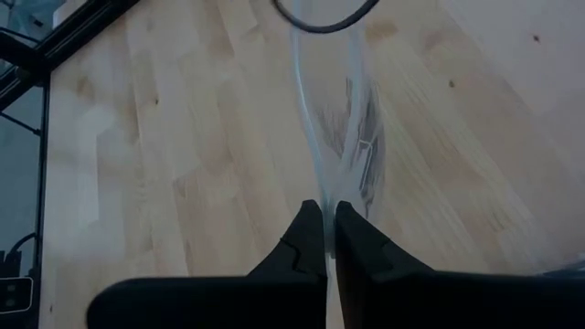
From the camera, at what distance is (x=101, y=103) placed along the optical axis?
470mm

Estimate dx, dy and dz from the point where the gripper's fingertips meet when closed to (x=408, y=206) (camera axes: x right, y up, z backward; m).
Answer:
(0.083, -0.015, -0.134)

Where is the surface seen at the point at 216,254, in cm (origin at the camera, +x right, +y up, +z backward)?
(-8.0, -9.1, -30.3)

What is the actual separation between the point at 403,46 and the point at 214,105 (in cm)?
22.4

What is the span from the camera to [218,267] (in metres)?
0.30

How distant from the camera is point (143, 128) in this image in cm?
40.8

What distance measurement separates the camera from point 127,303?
3.5 cm

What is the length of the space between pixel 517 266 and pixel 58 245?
1.729 feet

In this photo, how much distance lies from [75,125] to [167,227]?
0.953 ft

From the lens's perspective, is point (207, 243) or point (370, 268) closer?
point (370, 268)

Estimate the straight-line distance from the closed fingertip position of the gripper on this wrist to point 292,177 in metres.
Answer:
0.18

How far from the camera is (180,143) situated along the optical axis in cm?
37.1

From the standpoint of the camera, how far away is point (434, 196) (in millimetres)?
238

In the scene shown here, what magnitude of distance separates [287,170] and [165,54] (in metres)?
0.29

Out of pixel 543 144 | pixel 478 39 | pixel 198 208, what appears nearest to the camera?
pixel 543 144

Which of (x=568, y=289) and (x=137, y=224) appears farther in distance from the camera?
(x=137, y=224)

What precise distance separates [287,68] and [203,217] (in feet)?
0.63

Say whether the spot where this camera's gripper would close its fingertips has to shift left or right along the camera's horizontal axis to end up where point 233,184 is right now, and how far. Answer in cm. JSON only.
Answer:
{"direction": "left", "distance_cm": 7.6}

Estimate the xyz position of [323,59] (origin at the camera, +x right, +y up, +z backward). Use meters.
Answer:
(0.031, 0.113, -0.318)

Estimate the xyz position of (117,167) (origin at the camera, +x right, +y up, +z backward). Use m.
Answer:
(-0.244, -0.003, -0.407)

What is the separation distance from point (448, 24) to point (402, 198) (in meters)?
0.17

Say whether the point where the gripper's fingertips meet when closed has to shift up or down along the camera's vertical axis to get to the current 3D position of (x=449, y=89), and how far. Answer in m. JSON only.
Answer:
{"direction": "up", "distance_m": 0.085}

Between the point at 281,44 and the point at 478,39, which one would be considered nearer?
the point at 478,39

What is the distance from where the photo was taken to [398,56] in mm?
287

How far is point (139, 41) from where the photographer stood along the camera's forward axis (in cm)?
47.7

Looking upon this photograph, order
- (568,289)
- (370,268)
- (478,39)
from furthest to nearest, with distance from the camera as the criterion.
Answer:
(478,39)
(370,268)
(568,289)

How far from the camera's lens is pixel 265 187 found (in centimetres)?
30.3
